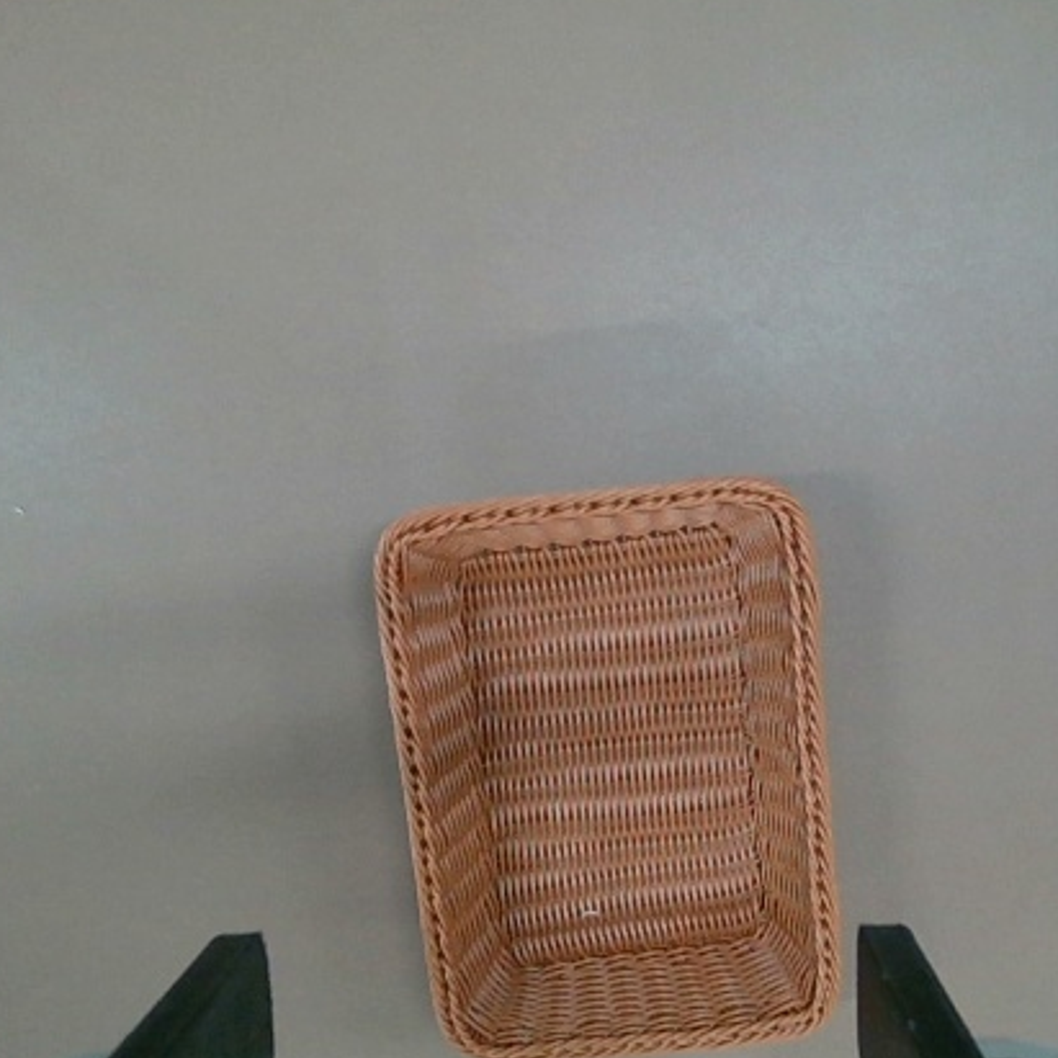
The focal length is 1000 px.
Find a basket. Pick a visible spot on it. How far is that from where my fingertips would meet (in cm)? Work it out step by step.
Where the fingertips would meet: pixel (566, 946), depth ≈ 16.4 cm
Basket: pixel (606, 655), depth ≈ 61.0 cm
Forward = object depth - fingertip depth = 61.0 - 16.4 = 44.6 cm
Right of the fingertips ≈ -0.5 cm
Down from the fingertips ≈ -1.6 cm
Distance = sqrt(forward^2 + right^2 + down^2) = sqrt(44.6^2 + (-0.5)^2 + (-1.6)^2) = 44.6 cm
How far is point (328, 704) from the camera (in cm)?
61.9
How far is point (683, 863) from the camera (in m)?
0.630
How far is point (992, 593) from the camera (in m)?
0.604
